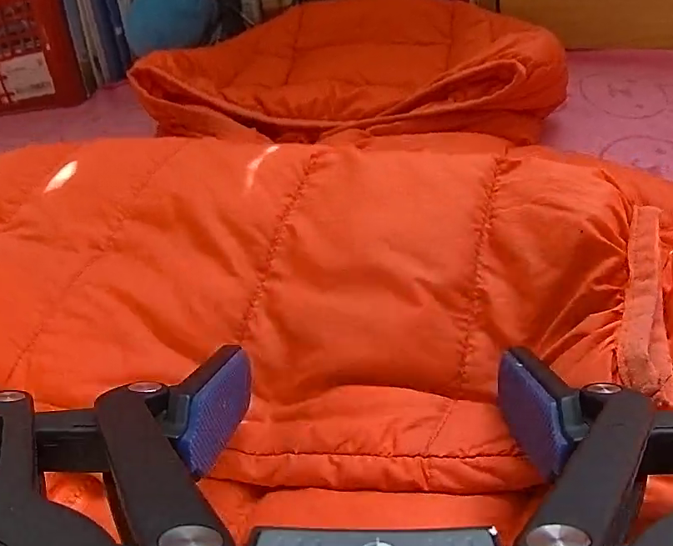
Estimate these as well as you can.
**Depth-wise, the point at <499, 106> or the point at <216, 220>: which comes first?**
point at <216, 220>

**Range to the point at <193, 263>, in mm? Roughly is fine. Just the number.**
198

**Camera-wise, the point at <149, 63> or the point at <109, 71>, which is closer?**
point at <149, 63>

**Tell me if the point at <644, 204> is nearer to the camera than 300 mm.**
yes

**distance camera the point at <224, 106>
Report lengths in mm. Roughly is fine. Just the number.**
327

